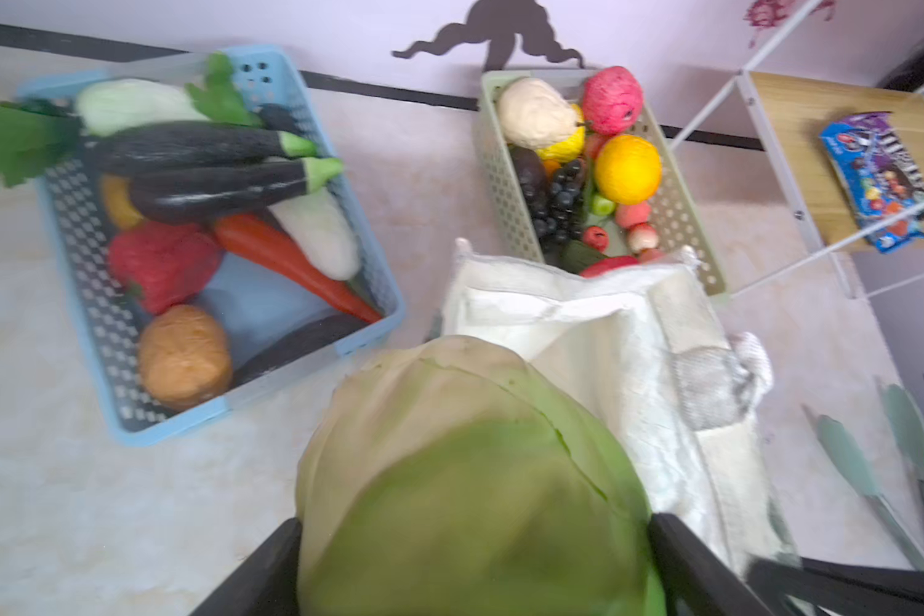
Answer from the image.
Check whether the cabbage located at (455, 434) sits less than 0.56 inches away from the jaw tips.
No.
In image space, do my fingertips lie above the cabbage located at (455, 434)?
No.
